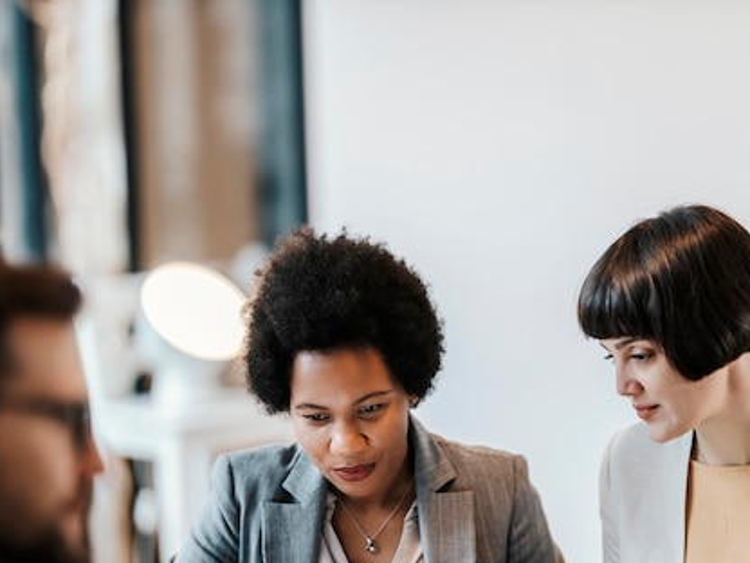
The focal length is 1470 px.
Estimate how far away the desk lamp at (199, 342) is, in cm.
372.5
